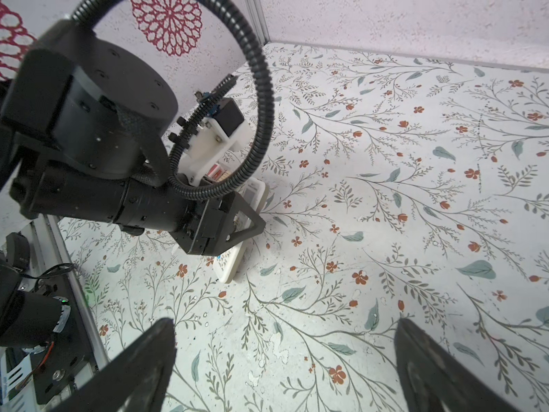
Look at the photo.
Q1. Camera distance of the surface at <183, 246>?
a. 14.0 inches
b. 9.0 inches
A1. b. 9.0 inches

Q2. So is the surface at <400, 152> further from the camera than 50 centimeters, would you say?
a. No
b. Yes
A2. a. No

